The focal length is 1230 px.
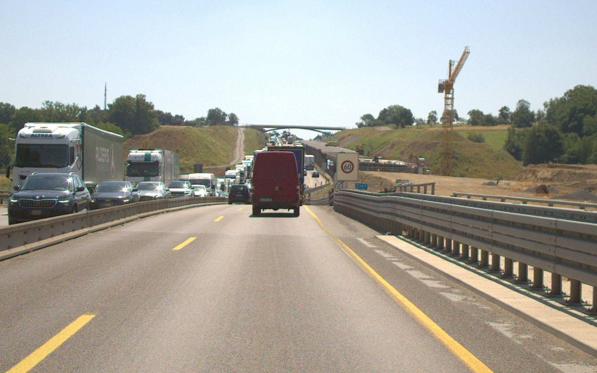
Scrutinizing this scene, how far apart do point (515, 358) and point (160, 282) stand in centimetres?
802

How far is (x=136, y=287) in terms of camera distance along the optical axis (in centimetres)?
1709

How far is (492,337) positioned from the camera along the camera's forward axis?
12.0 metres

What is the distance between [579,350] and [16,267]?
11431mm

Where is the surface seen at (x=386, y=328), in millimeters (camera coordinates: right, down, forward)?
(914, 1455, 12728)

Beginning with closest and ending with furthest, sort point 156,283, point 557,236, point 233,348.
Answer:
1. point 233,348
2. point 557,236
3. point 156,283

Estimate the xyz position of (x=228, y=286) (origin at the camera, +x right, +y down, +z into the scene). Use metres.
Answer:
(-1.00, 1.40, 17.37)

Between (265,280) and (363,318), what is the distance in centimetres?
513

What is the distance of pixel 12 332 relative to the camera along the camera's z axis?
39.2 ft

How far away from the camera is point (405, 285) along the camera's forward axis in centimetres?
1769

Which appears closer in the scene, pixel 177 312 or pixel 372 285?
pixel 177 312

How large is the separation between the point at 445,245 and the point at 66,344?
52.6 feet

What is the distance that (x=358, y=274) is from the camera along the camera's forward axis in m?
19.8

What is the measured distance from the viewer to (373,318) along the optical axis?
13.7 m

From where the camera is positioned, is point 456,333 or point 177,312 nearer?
point 456,333

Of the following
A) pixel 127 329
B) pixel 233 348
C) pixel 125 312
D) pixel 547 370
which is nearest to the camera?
pixel 547 370

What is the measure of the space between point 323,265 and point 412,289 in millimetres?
4325

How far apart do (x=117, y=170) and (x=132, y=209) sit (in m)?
21.2

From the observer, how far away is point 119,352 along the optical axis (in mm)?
10660

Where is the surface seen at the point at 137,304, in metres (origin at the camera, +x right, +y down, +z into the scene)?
(-1.95, 1.42, 14.90)

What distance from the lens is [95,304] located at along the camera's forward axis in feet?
49.0

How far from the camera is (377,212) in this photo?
45.1m
